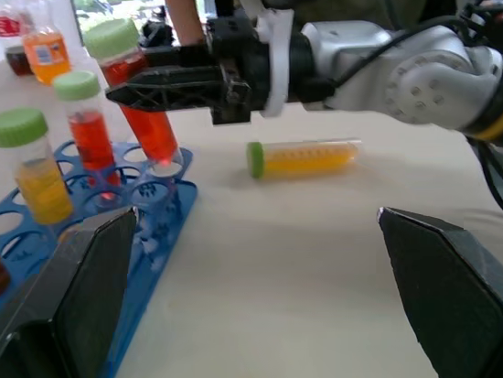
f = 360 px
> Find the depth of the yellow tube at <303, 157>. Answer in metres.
~0.373 metres
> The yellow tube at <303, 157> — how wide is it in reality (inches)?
~1.5 inches
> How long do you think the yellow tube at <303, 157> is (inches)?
~4.4 inches
